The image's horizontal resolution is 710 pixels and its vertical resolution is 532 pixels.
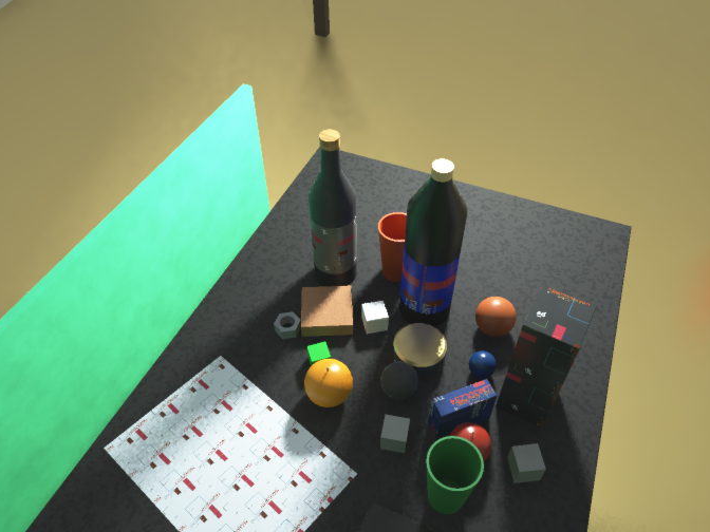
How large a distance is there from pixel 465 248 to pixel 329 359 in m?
0.383

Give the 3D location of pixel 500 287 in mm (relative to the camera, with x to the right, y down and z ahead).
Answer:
(262, 39, 1068)

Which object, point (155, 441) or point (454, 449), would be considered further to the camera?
point (155, 441)

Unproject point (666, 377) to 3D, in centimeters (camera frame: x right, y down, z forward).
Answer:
(105.3, 37.7, 197.6)

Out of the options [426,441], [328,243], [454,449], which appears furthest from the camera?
[328,243]

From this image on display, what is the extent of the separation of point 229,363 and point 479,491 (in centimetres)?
42.8

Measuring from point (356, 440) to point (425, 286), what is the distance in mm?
254

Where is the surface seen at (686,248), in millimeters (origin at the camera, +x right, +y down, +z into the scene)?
(1353, -71, 2381)

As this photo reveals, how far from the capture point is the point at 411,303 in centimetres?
97.5

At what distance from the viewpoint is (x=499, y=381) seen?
3.074ft

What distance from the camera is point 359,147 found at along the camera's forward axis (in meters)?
2.841

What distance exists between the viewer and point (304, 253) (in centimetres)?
112.7

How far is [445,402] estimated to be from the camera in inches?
32.89

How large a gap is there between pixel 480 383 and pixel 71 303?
2.191 feet

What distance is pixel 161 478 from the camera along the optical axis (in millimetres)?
840

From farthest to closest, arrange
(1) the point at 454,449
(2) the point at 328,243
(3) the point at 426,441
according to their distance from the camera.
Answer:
(2) the point at 328,243 > (3) the point at 426,441 > (1) the point at 454,449

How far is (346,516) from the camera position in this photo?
31.53 inches

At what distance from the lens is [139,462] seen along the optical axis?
0.856 m

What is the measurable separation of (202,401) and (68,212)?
1.928 m

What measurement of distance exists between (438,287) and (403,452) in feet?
0.831

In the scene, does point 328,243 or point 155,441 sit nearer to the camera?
point 155,441

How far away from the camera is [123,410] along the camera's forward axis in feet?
2.994

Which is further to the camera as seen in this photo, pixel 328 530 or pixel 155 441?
pixel 155 441
